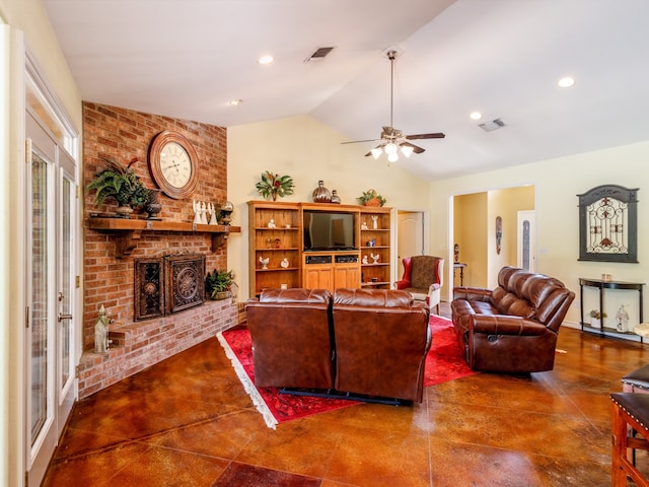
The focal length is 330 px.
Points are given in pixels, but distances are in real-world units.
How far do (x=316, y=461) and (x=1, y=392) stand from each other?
64.3 inches

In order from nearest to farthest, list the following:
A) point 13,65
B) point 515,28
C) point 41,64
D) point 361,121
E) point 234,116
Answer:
point 13,65 < point 41,64 < point 515,28 < point 234,116 < point 361,121

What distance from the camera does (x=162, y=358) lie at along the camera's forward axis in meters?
3.79

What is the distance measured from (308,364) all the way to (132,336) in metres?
1.93

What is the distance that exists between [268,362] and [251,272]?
287 centimetres

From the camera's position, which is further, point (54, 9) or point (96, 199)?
point (96, 199)

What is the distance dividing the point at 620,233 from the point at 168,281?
19.8 feet

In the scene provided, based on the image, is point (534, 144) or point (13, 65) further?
point (534, 144)

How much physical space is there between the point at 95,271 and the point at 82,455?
180 centimetres

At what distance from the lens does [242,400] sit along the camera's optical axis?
9.29 feet

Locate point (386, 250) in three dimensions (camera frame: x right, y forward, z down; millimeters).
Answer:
(1333, 7090, 141)

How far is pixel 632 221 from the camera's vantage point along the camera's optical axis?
4.45m

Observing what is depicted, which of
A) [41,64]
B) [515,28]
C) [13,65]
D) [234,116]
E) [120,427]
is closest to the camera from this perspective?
[13,65]

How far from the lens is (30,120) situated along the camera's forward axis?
64.3 inches

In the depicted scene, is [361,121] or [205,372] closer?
[205,372]

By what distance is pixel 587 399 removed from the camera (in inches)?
112

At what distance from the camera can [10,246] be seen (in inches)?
56.4

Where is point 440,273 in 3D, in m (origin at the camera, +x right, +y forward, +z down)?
(2.02, 5.78, 0.52)

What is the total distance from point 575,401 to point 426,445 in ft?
5.15

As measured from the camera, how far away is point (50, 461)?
6.64 ft

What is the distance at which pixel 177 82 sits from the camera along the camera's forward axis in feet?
10.9

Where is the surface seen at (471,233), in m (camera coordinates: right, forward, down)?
(3.58, 8.10, -0.24)

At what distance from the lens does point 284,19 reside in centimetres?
258
